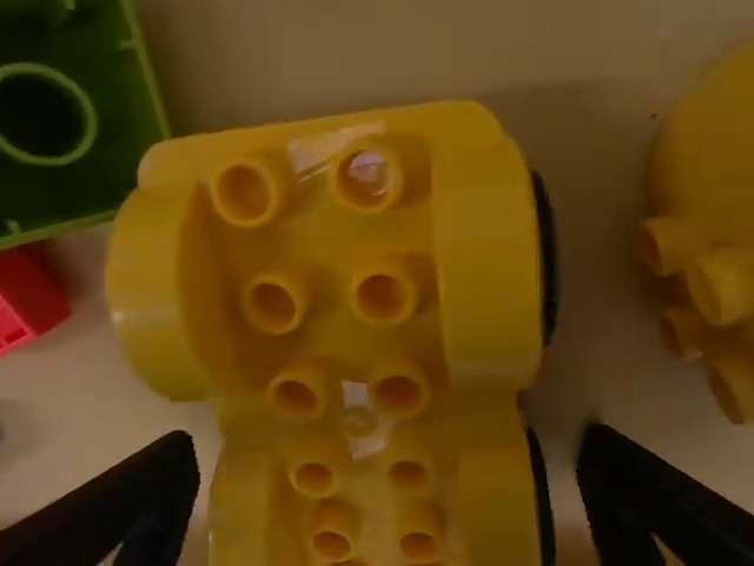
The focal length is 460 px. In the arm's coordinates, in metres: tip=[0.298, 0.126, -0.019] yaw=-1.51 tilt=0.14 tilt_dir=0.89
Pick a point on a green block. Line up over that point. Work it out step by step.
Green block: pixel (88, 177)
Going straight down, the gripper lands at: (389, 454)
Gap right in the picture ≈ -0.048 m
Gap up in the picture ≈ 0.056 m
Picture right, in the arm's axes = (cos(yaw), sin(yaw)) = (cos(-1.51), sin(-1.51)) = (0.061, -0.998)
Picture up, in the arm's axes = (-sin(yaw), cos(yaw)) = (0.998, 0.061)
Move = gap right · picture right + gap up · picture up = -0.048 · (0.061, -0.998) + 0.056 · (0.998, 0.061) = (0.053, 0.051) m
New position = tip + move = (0.298, 0.126) + (0.053, 0.051) = (0.351, 0.177) m
Distance to move = √(0.053² + 0.051²) = 0.074 m
Lined up before moving (within 0.02 m)? 0.074 ≥ 0.02, so no
